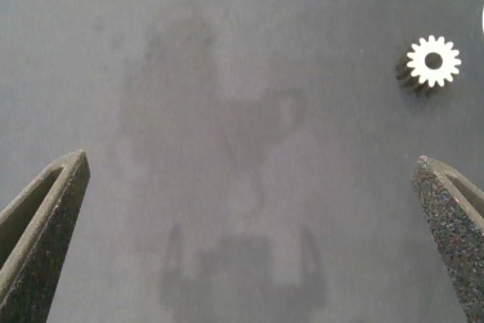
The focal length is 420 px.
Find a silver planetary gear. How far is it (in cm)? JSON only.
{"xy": [426, 70], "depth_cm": 33.0}
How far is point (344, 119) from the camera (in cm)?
35.4
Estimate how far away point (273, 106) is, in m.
0.357
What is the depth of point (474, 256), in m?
0.095
